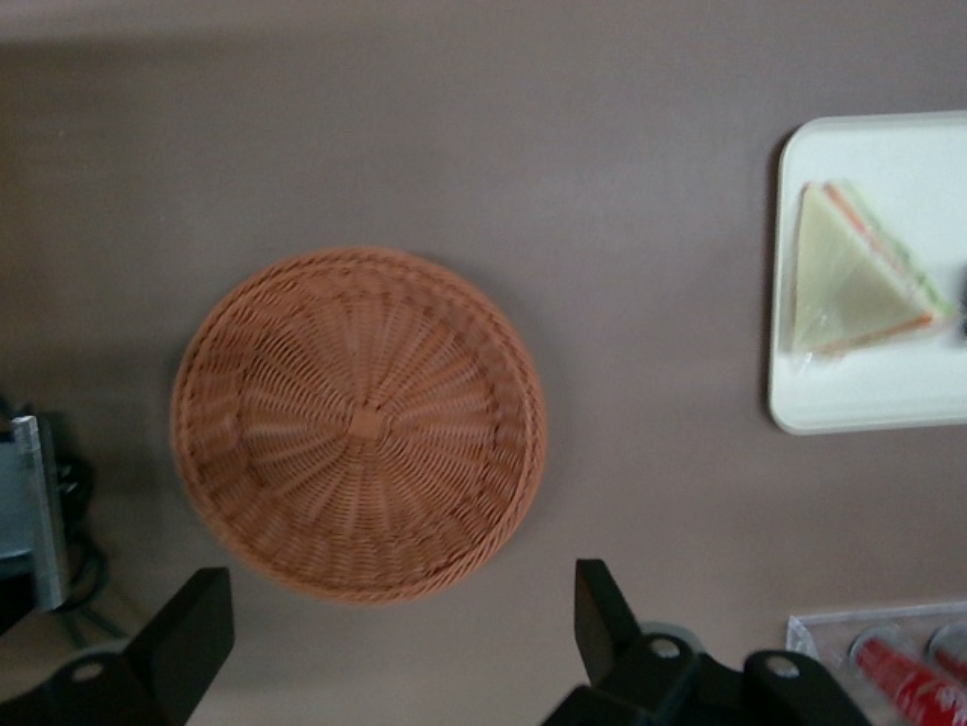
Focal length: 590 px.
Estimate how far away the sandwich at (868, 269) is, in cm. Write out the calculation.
Actual size ≈ 11.9 cm
Edges: (794, 268), (924, 271)
Apparent size = √((924 − 794)² + (271 − 268)²) = 130 px
Depth = focal length × actual size ÷ apparent size = 590 × 11.9 ÷ 130 = 54.0 cm
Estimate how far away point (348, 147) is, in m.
0.467
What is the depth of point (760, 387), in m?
0.528
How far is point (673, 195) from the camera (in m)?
0.489
